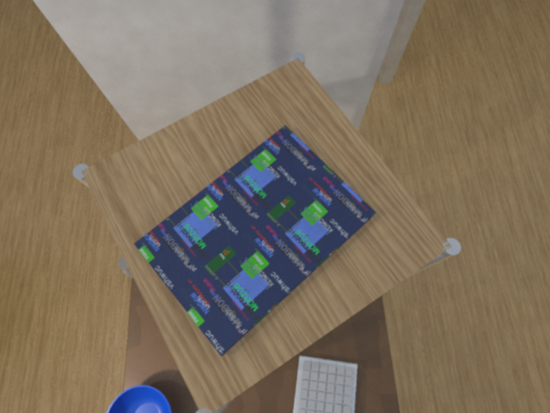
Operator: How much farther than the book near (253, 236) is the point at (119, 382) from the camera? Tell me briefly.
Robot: by 114.4 centimeters
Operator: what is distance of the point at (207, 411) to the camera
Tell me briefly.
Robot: Roughly 35.1 centimeters.
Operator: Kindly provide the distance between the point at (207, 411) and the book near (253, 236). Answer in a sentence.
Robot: It comes to 17.7 centimeters.
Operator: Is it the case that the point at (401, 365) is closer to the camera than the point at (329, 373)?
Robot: no
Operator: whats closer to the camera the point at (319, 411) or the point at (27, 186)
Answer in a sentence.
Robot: It's the point at (319, 411).
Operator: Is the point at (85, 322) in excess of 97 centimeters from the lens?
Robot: yes
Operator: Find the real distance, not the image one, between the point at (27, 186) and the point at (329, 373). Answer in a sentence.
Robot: They're about 180.3 centimeters apart.
